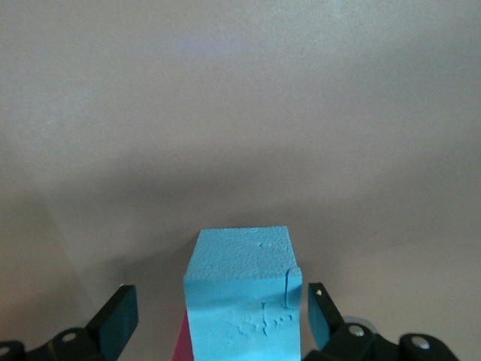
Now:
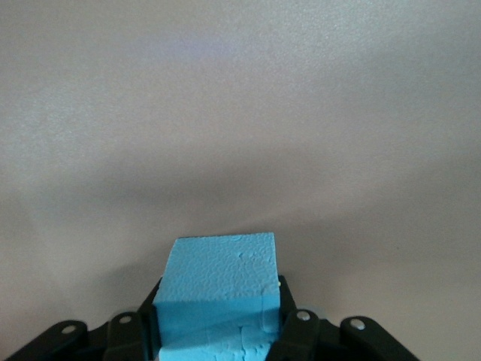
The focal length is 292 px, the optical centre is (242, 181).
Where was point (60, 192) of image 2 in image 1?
[76, 187]
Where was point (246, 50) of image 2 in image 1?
[239, 61]
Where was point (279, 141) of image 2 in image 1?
[269, 140]
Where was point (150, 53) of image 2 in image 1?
[155, 65]
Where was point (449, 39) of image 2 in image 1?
[415, 51]
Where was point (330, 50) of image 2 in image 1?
[312, 61]
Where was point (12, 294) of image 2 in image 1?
[34, 279]
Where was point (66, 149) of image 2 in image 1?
[82, 149]
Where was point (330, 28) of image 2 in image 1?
[312, 43]
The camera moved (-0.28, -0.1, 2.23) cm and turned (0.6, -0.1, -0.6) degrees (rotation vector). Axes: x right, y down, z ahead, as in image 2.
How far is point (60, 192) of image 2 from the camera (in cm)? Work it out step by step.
In image 1: (76, 187)
Lens distortion: small
Without the rotation = (76, 187) rotated by (-0.6, 0.1, 0.6) degrees = (77, 188)
Shift in x = 77 - 60 = 17 px
Pixels from centre = 77 - 242 = -165 px
Depth = (focal length * move right - pixels from centre * move ahead) / shift = (292 * (-0.28) - (-165) * 2.23) / 17 = (-81.76 - (-367.95)) / 17 = 286.19 / 17 = 16.8 cm
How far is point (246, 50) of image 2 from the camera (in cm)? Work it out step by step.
In image 1: (239, 61)
Lens distortion: small
Without the rotation = (239, 61) rotated by (-0.6, 0.1, 0.6) degrees = (241, 65)
Shift in y = 65 - 50 = 15 px
Pixels from centre = 65 - 181 = -116 px
Depth = (focal length * move down - pixels from centre * move ahead) / shift = (292 * (-0.1) - (-116) * 2.23) / 15 = (-29.2 - (-258.68)) / 15 = 229.48 / 15 = 15.3 cm
